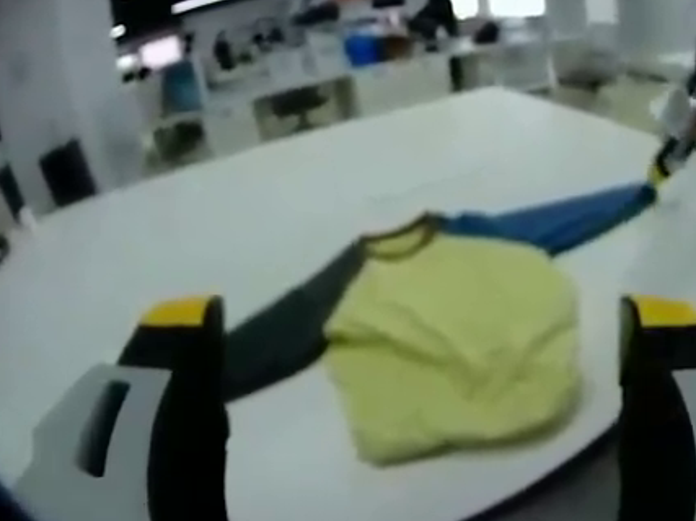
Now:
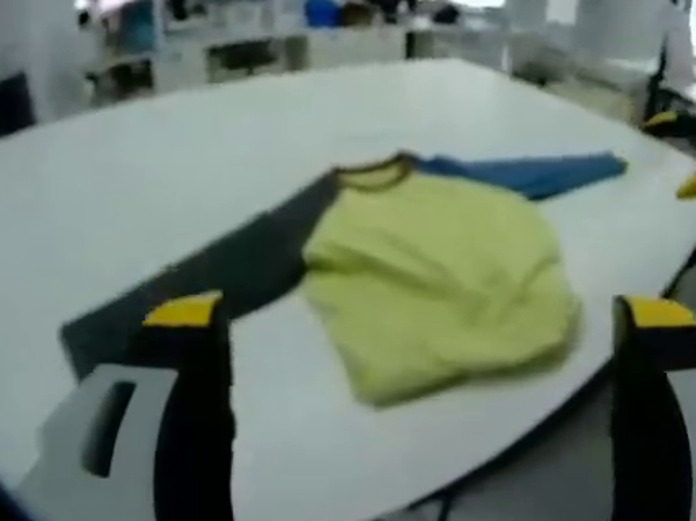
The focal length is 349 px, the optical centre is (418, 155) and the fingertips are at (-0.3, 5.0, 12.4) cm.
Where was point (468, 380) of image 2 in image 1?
[459, 450]
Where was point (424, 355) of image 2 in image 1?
[422, 427]
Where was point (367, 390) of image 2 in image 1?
[369, 452]
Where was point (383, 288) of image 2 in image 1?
[394, 360]
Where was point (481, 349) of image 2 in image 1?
[475, 423]
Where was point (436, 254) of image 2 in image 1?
[445, 327]
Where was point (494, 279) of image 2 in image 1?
[498, 351]
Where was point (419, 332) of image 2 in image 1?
[421, 404]
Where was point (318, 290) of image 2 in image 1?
[336, 362]
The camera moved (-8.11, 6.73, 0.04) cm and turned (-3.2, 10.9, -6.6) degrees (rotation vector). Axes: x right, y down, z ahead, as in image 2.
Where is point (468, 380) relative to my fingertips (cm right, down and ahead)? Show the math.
In image 1: (459, 450)
Lens distortion: significant, but it mostly cancels in the depth
With the camera's turn undone = (459, 450) rotated by (3.2, -10.9, 6.6) degrees = (360, 418)
Shift in x = 360 - 468 = -108 px
Pixels from centre = 360 - 418 = -58 px
Depth = (focal length · move right - pixels from centre · move ahead) / shift = (349 · (-8.11) - (-58) · 0.04) / (-108) = (-2830.39 - (-2.32)) / (-108) = -2828.07 / (-108) = 26.2 cm
Right of the camera ≈ 4.5 cm
Down from the camera ≈ 20.2 cm
From the fingertips = (right, down, depth) - fingertips = (4.5, 20.2, 26.2) - (-0.3, 5.0, 12.4) = (4.8, 15.2, 13.8) cm
Would closing now pinch that exact spot? no
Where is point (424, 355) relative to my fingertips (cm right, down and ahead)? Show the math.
In image 1: (422, 427)
Lens distortion: too large to triangulate
Depth ≈ 25.5 cm
Right of the camera ≈ 0.5 cm
Down from the camera ≈ 16.7 cm
From the fingertips = (right, down, depth) - fingertips = (0.5, 16.7, 25.5) - (-0.3, 5.0, 12.4) = (0.8, 11.7, 13.1) cm
Would closing now pinch that exact spot? no
